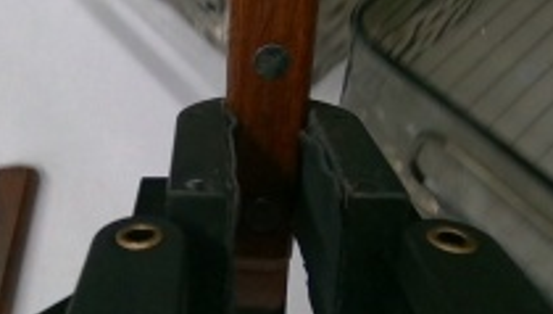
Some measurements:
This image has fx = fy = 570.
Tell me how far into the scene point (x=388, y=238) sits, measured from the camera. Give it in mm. 73
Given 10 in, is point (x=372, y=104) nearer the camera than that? yes
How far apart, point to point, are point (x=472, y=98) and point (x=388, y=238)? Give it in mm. 180
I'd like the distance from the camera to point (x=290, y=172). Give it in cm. 9.0
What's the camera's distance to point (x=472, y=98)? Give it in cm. 23.8
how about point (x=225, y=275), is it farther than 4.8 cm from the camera yes
